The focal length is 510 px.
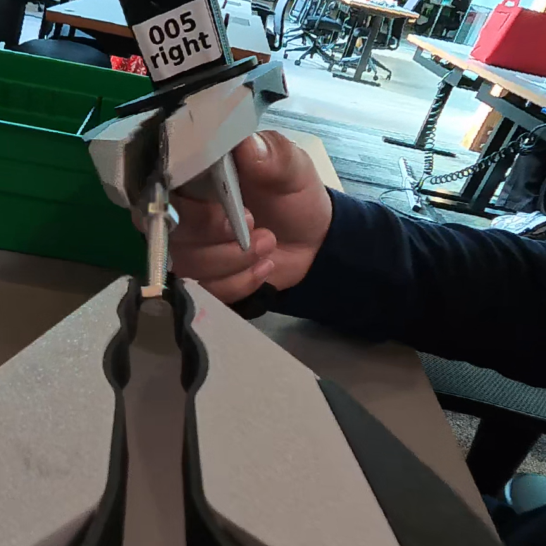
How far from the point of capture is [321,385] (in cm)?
9.7

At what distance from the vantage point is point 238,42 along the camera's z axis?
1888 millimetres

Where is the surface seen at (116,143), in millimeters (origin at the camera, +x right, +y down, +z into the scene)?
(-52, -42, 165)

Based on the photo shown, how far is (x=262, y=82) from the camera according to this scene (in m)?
0.203

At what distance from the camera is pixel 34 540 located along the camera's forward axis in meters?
0.058

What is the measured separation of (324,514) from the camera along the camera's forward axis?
71 mm

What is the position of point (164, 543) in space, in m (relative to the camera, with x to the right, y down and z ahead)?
(-0.048, 0.121, 0.210)

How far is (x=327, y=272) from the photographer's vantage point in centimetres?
33.2

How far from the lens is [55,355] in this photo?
0.092m

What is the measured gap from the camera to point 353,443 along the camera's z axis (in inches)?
3.31
